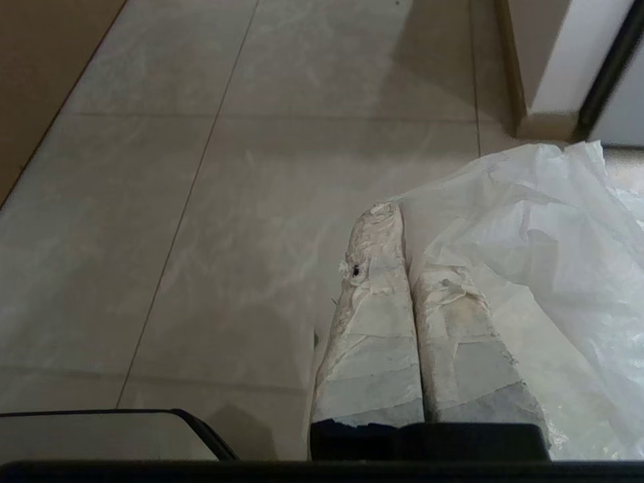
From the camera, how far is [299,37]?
1175 mm

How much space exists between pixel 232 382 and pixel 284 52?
843 millimetres

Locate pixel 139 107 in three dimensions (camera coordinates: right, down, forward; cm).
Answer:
(-44.5, -32.8, 110.6)

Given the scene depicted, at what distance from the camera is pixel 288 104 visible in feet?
3.445

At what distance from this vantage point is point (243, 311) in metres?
0.794

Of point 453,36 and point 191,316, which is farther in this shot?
point 453,36

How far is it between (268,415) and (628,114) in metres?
0.854

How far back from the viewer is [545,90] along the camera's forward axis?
0.806m

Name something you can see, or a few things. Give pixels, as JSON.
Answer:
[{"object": "trash bag", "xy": [571, 267]}]

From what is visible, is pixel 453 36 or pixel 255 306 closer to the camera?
pixel 255 306

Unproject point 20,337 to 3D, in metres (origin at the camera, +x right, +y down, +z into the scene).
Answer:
(-0.541, 0.173, 0.829)

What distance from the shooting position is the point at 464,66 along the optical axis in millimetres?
1047

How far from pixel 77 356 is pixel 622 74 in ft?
3.524

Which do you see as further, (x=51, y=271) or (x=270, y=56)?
(x=270, y=56)

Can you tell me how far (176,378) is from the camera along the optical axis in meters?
0.749

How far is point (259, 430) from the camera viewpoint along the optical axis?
2.258 feet

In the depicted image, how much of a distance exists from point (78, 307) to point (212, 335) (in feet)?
0.886

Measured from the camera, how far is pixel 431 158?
91.4cm
